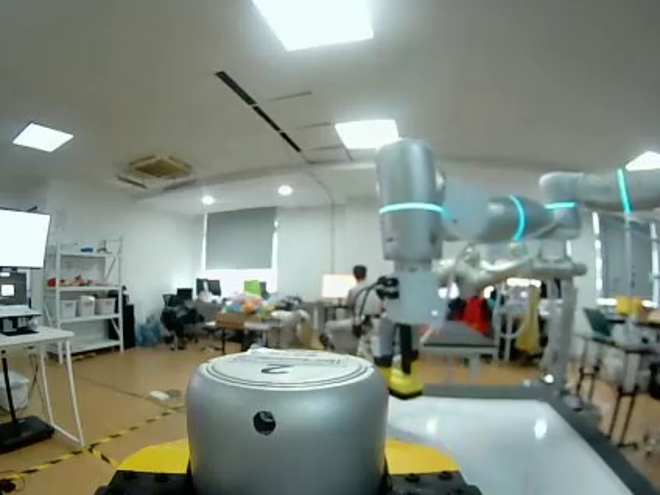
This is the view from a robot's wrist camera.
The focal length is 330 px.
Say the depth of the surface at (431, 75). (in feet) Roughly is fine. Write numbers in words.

Eight feet

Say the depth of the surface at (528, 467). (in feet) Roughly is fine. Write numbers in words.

One foot

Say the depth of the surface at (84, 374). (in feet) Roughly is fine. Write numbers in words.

Nine feet

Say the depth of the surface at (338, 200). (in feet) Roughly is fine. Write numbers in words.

Eighteen feet

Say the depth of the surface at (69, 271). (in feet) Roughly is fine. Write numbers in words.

Twelve feet

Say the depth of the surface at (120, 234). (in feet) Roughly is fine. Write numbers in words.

Fifteen feet

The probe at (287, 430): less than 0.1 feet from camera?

No

